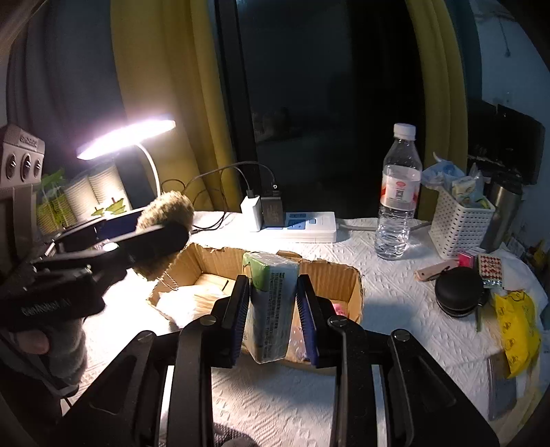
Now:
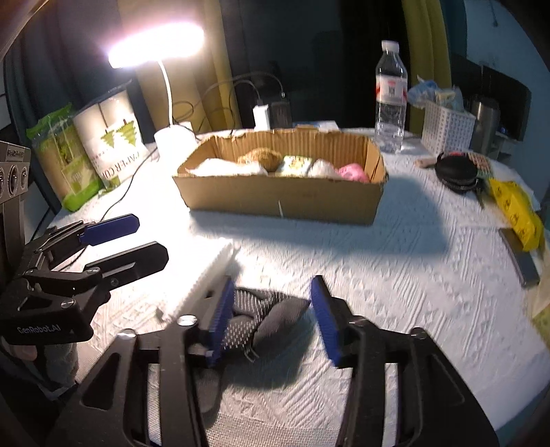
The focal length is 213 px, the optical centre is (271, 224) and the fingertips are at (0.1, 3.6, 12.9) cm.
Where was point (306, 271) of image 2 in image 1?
[261, 415]
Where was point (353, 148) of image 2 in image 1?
[339, 279]
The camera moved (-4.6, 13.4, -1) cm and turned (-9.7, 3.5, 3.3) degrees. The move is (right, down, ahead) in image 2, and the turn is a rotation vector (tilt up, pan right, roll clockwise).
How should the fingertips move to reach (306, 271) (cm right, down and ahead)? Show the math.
Match in image 1: (261, 415)
Lens distortion: too large to triangulate
Depth by eye ≈ 20.6 cm
Right of the camera = (x - centre x) · depth / focal length = (306 - 271) · 20.6 / 213 = 3.4 cm
Down from the camera = (y - centre y) · depth / focal length = (271 - 224) · 20.6 / 213 = 4.5 cm
From the fingertips = (right, down, depth) - fingertips = (3.4, 4.5, 20.6) - (0.1, 3.6, 12.9) = (3.3, 0.9, 7.7) cm
Between the fingers? no
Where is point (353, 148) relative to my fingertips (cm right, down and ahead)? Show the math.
Match in image 1: (339, 279)
Lens distortion: too large to triangulate
Depth by eye ≈ 28.4 cm
Right of the camera ≈ 12.2 cm
Down from the camera ≈ -11.3 cm
From the fingertips = (right, down, depth) - fingertips = (12.2, -11.3, 28.4) - (0.1, 3.6, 12.9) = (12.1, -14.9, 15.5) cm
Between the fingers? no
